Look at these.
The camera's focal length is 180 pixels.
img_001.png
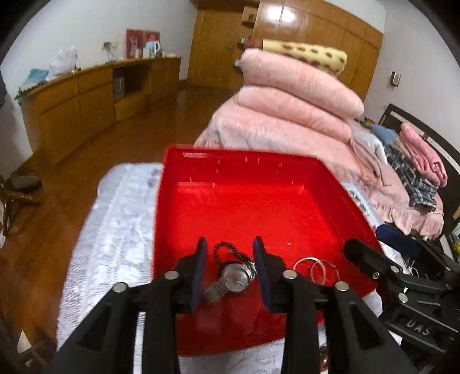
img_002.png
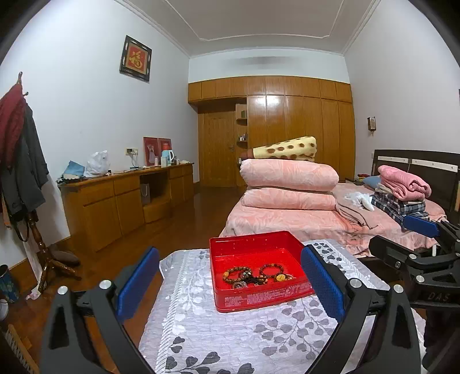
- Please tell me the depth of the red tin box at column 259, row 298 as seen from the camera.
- 0.302 m
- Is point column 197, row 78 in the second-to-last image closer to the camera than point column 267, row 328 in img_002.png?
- No
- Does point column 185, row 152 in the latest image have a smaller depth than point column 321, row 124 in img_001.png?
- No
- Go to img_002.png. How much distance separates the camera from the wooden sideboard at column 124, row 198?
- 1.501 m
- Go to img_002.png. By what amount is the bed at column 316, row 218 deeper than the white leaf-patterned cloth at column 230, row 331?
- 0.686 m
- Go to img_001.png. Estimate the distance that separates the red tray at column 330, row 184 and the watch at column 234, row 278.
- 0.206 m
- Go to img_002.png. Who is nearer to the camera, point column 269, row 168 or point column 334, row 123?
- Point column 269, row 168
